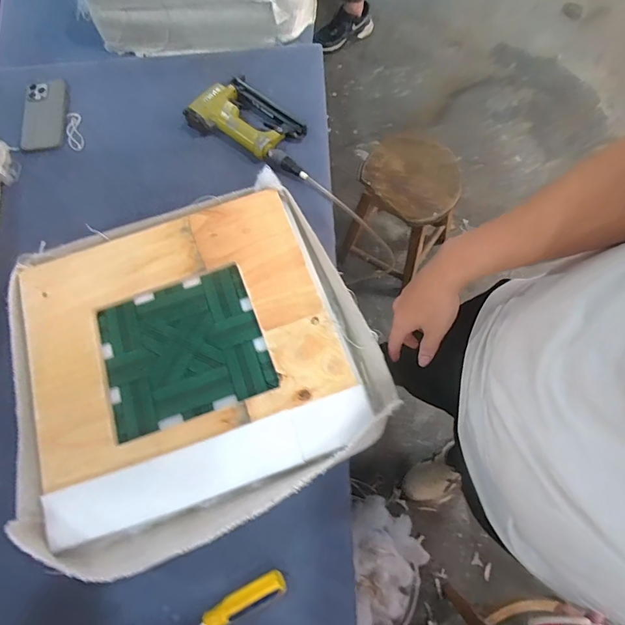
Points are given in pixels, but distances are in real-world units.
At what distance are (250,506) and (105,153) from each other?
0.726 m

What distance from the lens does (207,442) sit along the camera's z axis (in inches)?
22.02

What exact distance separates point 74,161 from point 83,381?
476 millimetres

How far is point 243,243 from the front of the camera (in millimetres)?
656

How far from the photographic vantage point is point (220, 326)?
62.7cm

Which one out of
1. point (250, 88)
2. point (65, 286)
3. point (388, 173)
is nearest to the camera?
point (65, 286)

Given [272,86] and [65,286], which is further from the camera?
[272,86]

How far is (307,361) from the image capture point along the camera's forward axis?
23.36 inches

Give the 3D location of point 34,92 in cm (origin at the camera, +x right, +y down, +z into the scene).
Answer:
(-58.0, -45.8, 86.8)

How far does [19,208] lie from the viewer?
31.06 inches

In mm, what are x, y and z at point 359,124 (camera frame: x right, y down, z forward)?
(204, -824, 1825)

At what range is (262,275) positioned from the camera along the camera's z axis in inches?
25.12

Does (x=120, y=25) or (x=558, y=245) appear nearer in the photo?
(x=558, y=245)

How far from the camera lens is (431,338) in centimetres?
53.9

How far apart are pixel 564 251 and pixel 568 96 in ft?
6.223

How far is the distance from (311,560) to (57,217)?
2.406ft

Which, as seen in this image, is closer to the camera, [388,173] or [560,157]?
[388,173]

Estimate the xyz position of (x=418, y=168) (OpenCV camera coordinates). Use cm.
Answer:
(30.1, -41.0, 118.4)

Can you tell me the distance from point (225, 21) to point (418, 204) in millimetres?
631

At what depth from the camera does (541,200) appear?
0.409m

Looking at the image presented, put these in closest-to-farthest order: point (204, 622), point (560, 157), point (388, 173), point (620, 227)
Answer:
point (620, 227) → point (204, 622) → point (388, 173) → point (560, 157)

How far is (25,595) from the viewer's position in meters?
0.600

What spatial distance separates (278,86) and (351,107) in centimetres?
112.1
